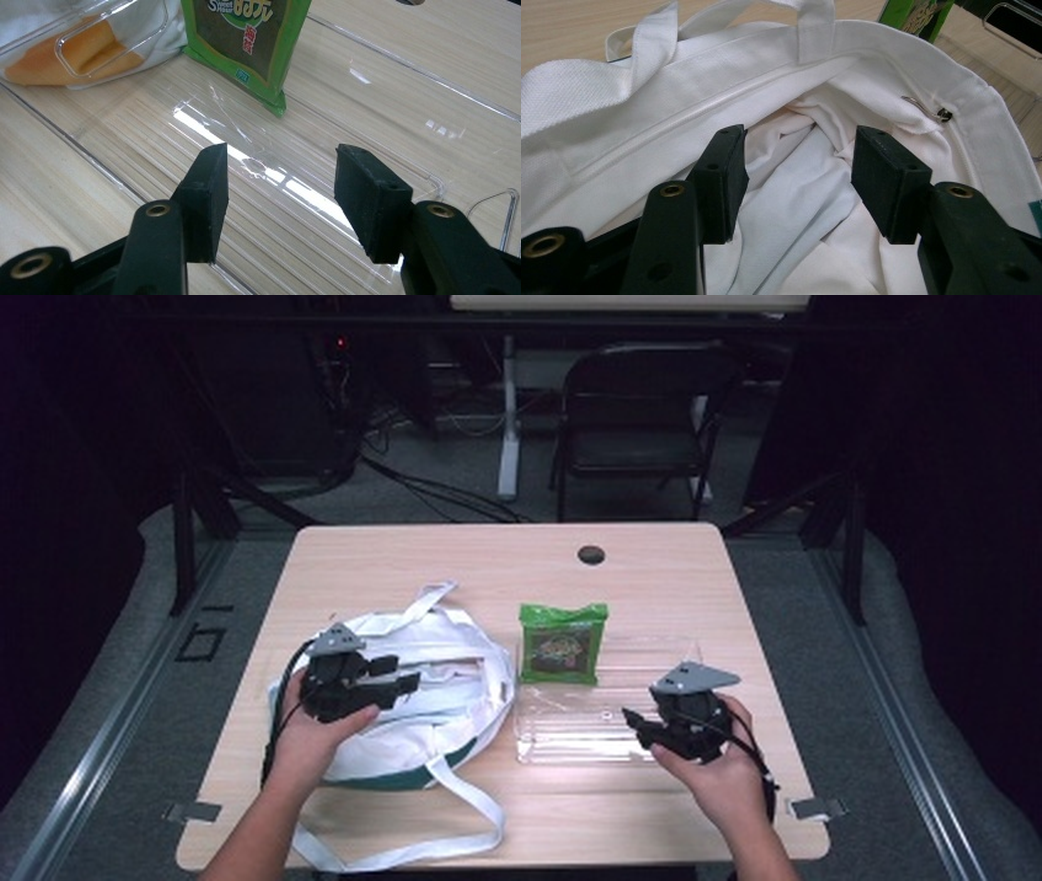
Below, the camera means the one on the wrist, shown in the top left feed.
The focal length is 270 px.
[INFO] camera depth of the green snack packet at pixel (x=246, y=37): 19.0 centimeters
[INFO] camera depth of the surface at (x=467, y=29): 31.4 centimeters
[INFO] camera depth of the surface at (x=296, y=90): 24.5 centimeters
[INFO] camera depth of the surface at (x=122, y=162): 19.7 centimeters
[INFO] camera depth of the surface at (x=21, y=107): 21.4 centimeters
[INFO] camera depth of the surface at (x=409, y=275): 6.9 centimeters
